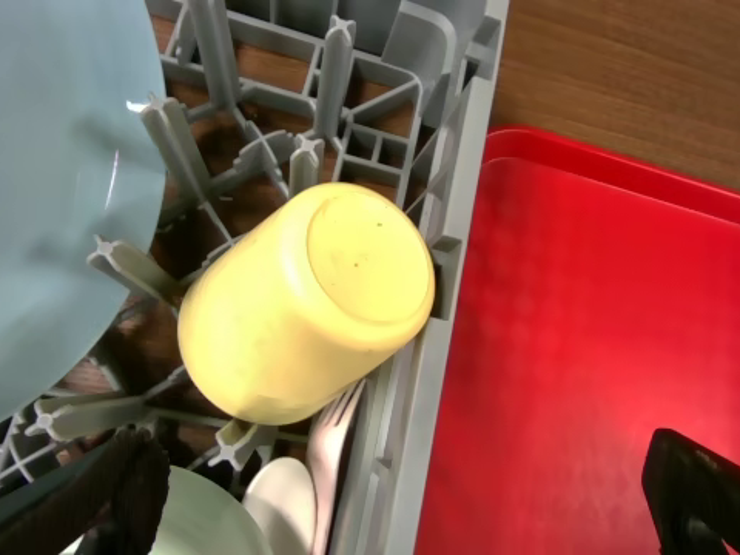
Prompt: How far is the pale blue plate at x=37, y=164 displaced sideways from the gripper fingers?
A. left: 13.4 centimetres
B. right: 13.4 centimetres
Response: A

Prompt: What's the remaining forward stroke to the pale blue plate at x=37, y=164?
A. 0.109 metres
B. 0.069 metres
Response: A

